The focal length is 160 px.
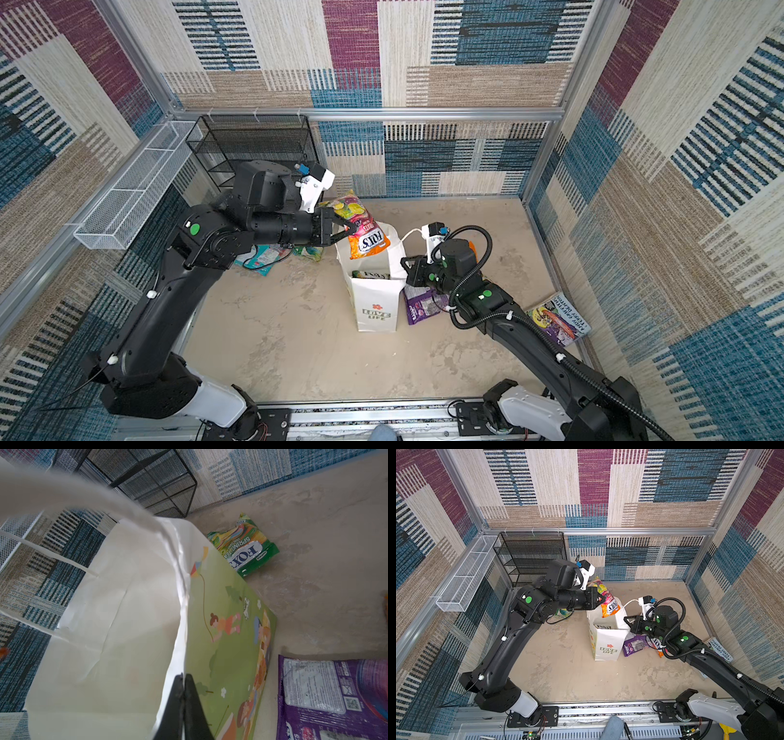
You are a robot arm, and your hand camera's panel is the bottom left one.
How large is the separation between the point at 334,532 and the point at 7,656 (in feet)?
3.052

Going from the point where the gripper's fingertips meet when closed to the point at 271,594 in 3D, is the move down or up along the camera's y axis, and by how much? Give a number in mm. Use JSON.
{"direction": "up", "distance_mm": 51}

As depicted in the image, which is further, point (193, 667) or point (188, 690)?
point (193, 667)

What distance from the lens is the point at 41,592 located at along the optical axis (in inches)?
21.52

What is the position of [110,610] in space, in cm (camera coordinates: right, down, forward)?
(-13.0, 2.3, 24.4)

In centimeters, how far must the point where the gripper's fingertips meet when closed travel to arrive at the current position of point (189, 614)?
3.9

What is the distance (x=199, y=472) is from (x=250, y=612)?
1.603 feet

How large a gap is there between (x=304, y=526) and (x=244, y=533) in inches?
4.42

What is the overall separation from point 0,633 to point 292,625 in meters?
0.805

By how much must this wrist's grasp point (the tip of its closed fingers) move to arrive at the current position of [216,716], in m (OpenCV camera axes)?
(0.025, 0.041, 0.038)

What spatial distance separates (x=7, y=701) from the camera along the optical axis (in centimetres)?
49.8

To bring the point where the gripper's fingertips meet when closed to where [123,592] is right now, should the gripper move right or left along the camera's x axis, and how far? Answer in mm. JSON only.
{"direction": "left", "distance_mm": 100}

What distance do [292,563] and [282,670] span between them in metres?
0.187

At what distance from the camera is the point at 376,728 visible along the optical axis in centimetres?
18.1

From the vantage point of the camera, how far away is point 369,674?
200 millimetres

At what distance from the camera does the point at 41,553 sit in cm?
53.7

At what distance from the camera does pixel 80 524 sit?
2.042 feet

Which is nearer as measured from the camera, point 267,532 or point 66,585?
point 267,532

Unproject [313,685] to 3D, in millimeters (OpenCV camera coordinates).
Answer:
(153, 109, 223)

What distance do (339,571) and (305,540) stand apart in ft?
0.274

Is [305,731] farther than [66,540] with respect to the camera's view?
No

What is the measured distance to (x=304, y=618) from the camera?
28.1 centimetres

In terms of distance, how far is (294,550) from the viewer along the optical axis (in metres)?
0.338

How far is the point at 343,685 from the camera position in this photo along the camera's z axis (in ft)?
0.679

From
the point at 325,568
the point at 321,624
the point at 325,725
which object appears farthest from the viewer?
the point at 325,568

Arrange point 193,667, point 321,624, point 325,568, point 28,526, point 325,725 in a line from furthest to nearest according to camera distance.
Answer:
point 28,526 > point 325,568 > point 321,624 > point 325,725 > point 193,667

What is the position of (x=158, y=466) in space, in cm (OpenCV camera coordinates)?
(-11.5, -38.5, 51.0)
